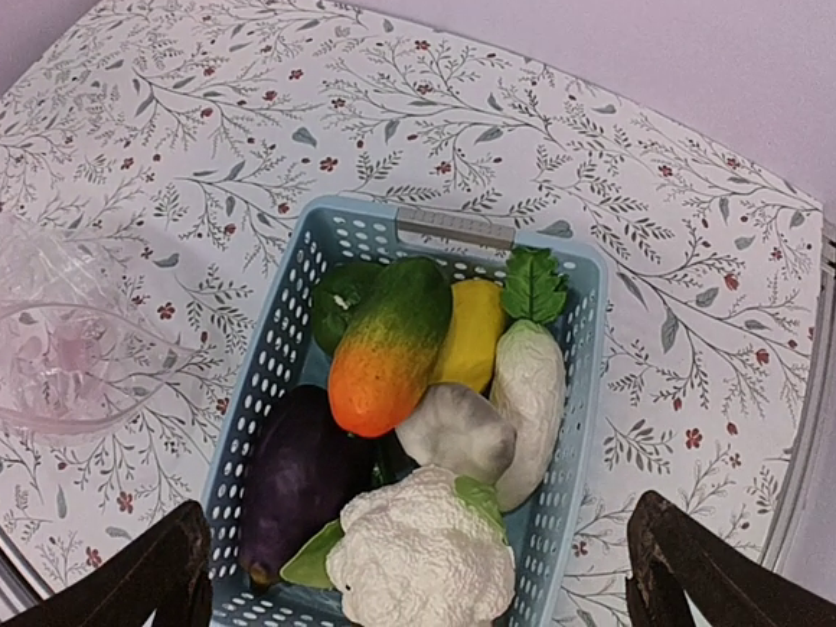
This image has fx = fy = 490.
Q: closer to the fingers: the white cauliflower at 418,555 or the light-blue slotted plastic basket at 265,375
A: white cauliflower
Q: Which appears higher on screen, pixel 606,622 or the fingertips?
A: the fingertips
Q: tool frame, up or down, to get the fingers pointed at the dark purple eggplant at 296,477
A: down
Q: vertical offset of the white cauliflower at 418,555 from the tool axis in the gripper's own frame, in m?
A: down by 0.130
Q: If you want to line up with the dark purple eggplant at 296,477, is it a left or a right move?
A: left
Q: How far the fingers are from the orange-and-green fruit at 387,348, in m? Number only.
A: 0.167
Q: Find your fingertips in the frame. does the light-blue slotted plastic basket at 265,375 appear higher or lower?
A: higher
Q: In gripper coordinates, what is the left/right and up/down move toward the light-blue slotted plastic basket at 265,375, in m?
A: left by 0.096, down by 0.099
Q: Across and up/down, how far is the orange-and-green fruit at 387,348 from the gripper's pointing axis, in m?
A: left by 0.014, down by 0.055
